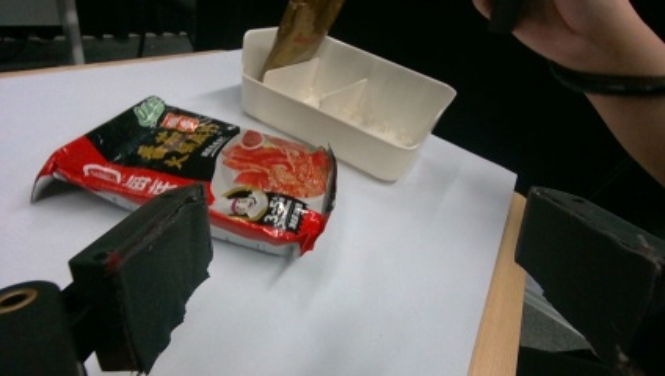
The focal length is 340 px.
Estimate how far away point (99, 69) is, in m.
0.41
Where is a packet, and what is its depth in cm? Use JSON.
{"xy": [160, 149], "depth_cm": 29.0}
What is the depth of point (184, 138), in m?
0.31
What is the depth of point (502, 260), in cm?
33.8
